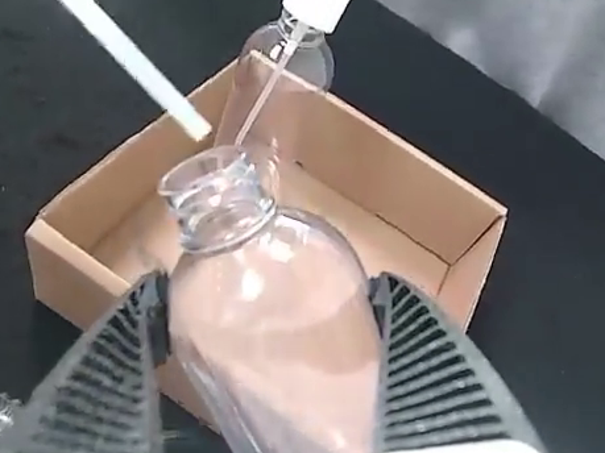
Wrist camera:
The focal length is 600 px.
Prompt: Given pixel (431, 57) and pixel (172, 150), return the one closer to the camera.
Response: Pixel (172, 150).

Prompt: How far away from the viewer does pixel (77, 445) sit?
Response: Roughly 8.4cm.

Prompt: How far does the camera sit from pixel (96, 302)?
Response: Roughly 21.5cm.

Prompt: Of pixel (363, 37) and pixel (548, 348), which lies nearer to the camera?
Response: Pixel (548, 348).

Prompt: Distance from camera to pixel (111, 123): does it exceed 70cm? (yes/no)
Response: No.

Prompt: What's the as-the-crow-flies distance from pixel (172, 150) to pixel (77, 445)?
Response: Roughly 20.8cm.

